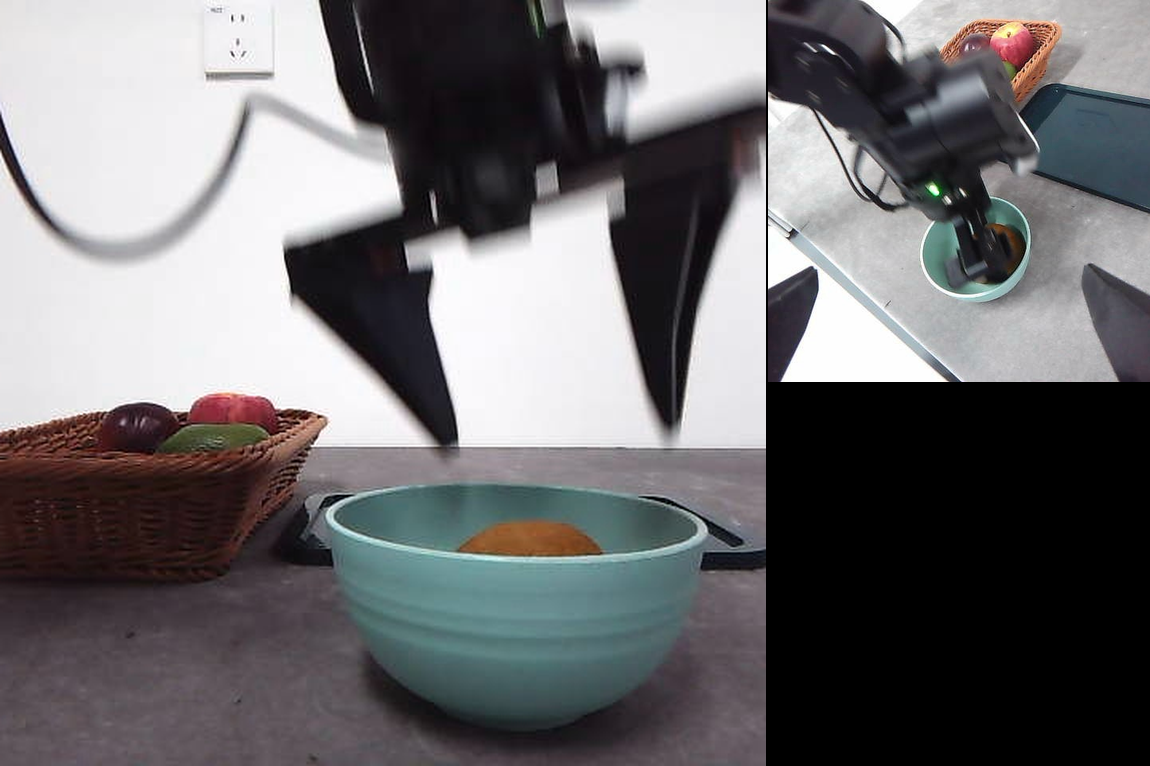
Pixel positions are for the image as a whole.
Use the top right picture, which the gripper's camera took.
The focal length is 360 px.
how far ahead along the gripper direction is the bowl at (1014,276)
(A) 19 cm
(B) 34 cm
=> (A)
Horizontal alignment with the bowl at (1014,276) requires moving which way, left or right?
(A) right
(B) left
=> (A)
In the wrist camera image, does the gripper need to move up or down to point straight at the bowl at (1014,276)?
(A) up
(B) down
=> (B)
